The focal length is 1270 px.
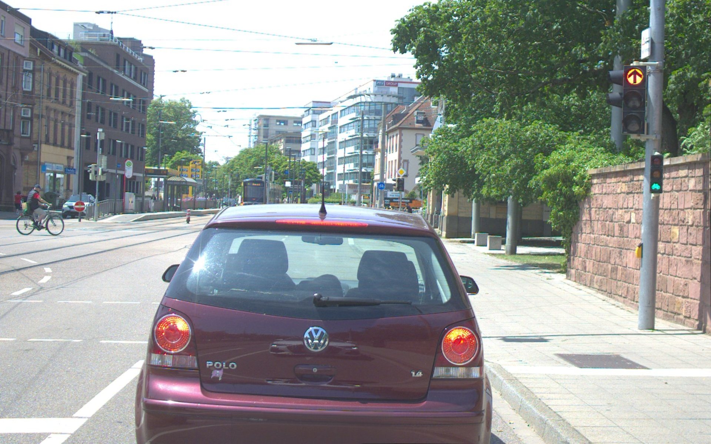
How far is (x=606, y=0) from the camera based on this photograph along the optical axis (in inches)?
1012

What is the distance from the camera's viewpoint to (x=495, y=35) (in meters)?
26.6

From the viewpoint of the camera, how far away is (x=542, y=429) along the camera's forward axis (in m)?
8.70

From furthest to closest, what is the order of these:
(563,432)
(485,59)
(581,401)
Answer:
(485,59) > (581,401) > (563,432)

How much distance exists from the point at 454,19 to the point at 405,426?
2190 cm

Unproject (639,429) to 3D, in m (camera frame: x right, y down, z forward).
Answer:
(1.85, 1.36, 8.19)

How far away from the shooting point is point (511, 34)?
26.3 meters

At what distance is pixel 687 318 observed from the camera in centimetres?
1623

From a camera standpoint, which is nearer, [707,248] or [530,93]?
[707,248]

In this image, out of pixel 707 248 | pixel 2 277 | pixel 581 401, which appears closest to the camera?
pixel 581 401

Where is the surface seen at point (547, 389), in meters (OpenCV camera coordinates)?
(1.53, 1.34, 9.95)

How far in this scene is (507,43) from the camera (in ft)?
86.1

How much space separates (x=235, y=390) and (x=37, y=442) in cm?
263

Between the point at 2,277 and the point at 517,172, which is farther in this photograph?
the point at 517,172

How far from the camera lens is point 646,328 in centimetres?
1570

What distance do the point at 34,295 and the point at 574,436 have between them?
482 inches

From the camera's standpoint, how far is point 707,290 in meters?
15.3

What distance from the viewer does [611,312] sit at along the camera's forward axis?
17924 millimetres

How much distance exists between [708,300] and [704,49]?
8228 millimetres

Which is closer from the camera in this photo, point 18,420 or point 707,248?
point 18,420

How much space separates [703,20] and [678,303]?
26.8 feet

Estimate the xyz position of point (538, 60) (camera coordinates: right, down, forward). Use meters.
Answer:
(4.27, -3.59, 29.20)

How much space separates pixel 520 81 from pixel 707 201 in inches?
569
